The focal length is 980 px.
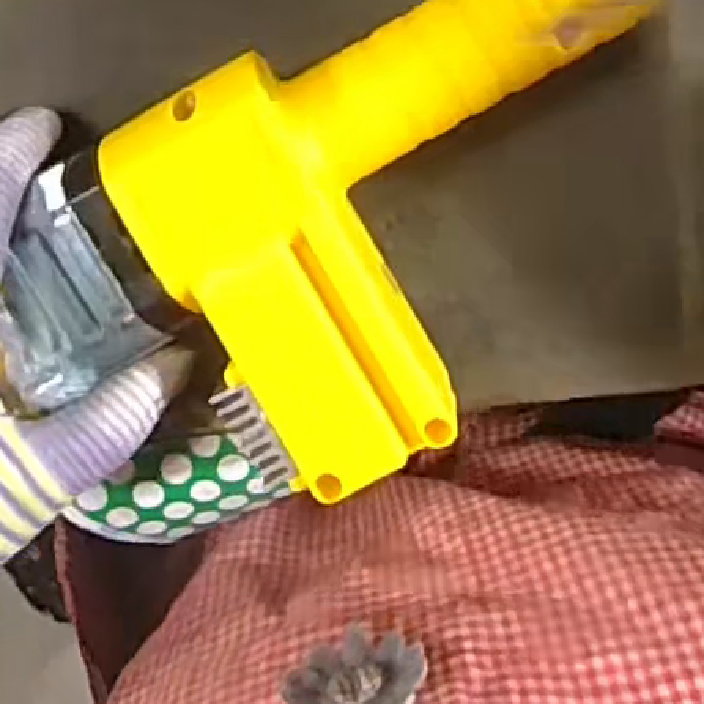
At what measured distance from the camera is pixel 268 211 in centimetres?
25.2

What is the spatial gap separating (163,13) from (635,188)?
0.157 m

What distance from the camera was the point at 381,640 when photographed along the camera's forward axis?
260 millimetres

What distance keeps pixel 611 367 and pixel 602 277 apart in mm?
28

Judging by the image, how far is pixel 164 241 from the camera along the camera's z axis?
0.833 feet

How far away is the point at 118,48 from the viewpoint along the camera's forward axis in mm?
294

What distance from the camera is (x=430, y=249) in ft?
0.999

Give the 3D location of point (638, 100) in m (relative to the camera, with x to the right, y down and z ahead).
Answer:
(0.088, -0.078, 0.297)

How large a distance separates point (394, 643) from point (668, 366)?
0.408 ft

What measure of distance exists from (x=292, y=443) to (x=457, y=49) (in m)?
0.113

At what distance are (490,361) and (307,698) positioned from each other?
0.116 meters

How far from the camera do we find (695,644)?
241 millimetres

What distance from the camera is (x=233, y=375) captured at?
0.265m

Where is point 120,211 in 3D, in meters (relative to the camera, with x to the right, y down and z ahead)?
(-0.061, -0.037, 0.250)

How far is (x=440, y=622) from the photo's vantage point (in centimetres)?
26.3

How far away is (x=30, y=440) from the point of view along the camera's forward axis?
0.275 metres

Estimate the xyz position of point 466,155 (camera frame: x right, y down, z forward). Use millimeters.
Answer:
(36, -62, 300)
